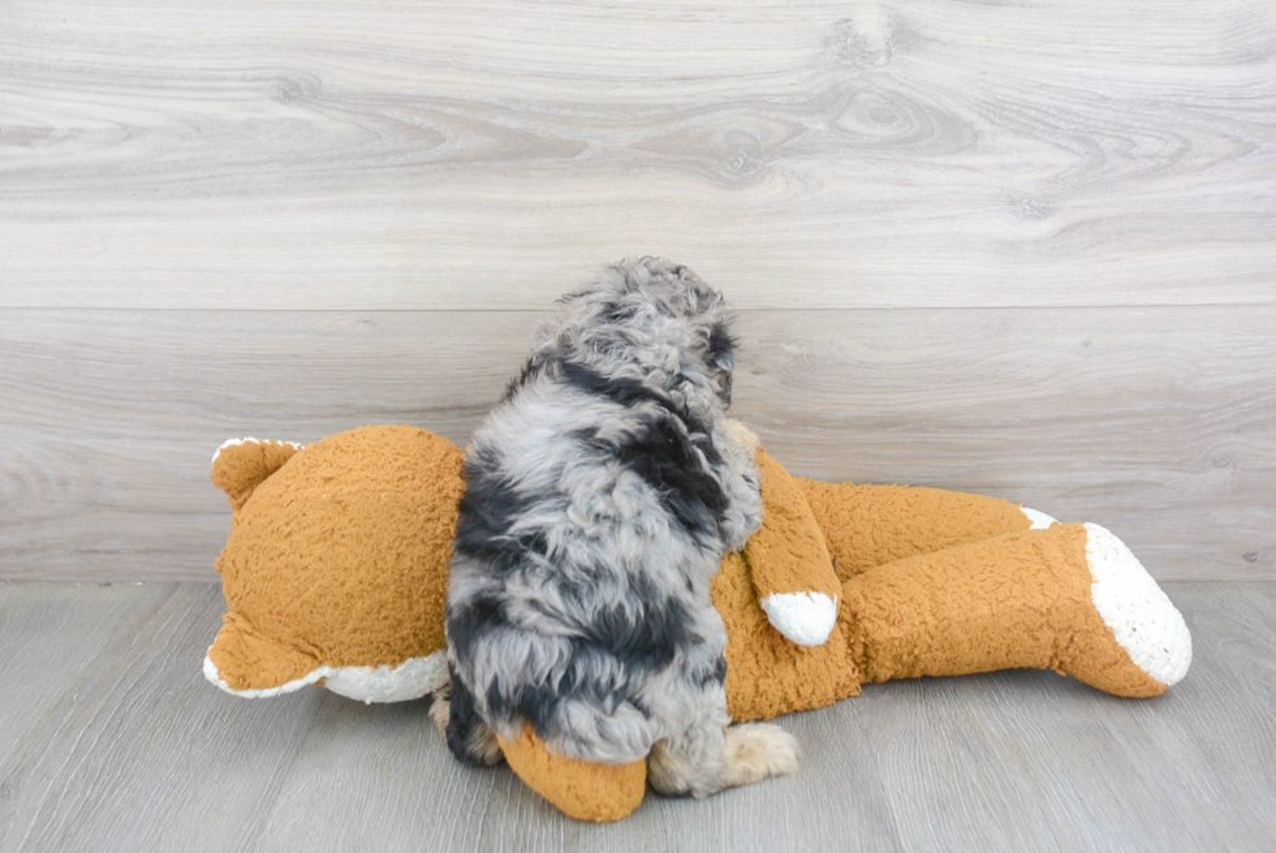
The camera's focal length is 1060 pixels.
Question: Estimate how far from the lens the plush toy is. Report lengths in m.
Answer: 0.660 m

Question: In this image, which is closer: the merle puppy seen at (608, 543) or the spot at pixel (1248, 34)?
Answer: the merle puppy seen at (608, 543)

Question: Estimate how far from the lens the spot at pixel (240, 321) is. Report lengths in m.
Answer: 0.793 m

